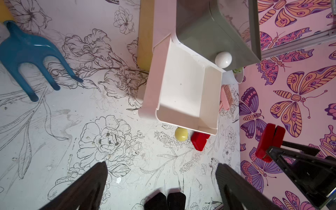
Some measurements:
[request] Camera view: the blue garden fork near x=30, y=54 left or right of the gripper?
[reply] left
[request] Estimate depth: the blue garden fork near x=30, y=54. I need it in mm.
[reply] 189 millimeters
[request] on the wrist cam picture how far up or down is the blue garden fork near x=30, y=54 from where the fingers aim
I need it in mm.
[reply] 68 millimeters up
